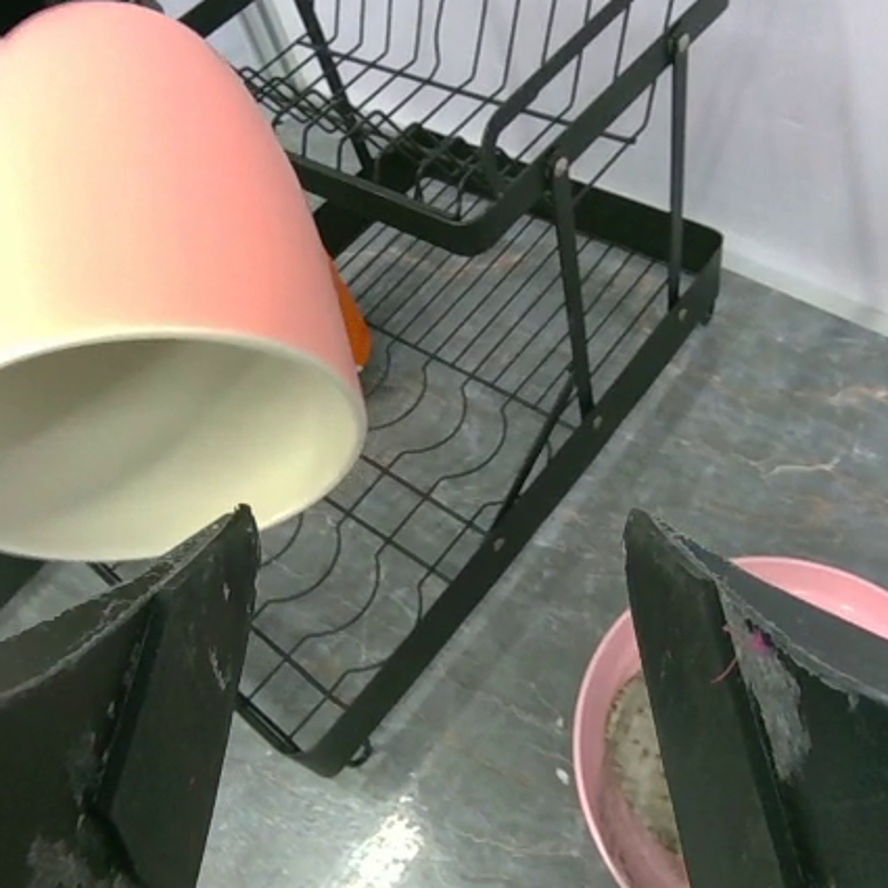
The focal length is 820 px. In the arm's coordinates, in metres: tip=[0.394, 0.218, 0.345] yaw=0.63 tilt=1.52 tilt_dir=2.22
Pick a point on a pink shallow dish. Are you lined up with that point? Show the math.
Pink shallow dish: at (652, 878)
Where the gripper would land if lowered straight down: (578, 854)
Offset right in the image ≈ 0.034 m
Offset up in the image ≈ -0.014 m
Image right, in the arm's axes = (cos(yaw), sin(yaw)) = (cos(0.63), sin(0.63)) = (0.808, 0.589)
Image up, in the arm's axes = (-sin(yaw), cos(yaw)) = (-0.589, 0.808)
Move = offset right × image right + offset up × image up = 0.034 × (0.808, 0.589) + (-0.014) × (-0.589, 0.808) = (0.036, 0.009) m
New position = tip + move = (0.394, 0.218) + (0.036, 0.009) = (0.430, 0.227) m
Distance to move = √(0.036² + 0.009²) = 0.037 m
Lined up (within 0.02 m)? 0.037 ≥ 0.02, so no
